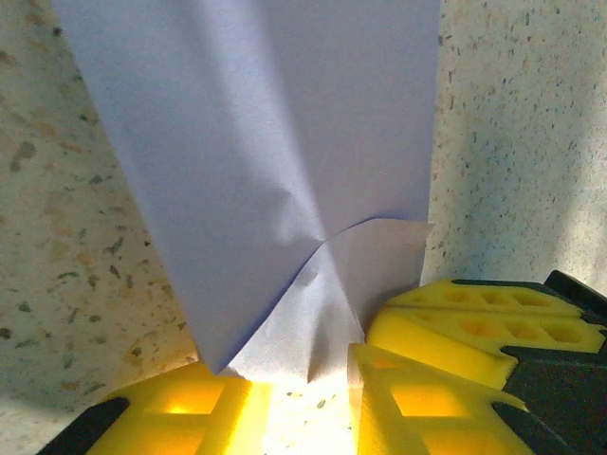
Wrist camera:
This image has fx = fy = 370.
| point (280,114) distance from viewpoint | 3 inches |
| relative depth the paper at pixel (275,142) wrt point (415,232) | -2 inches |
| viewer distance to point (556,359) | 4 inches |
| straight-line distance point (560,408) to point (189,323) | 4 inches |
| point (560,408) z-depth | 4 inches |
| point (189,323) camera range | 3 inches |
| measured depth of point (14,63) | 2 inches |
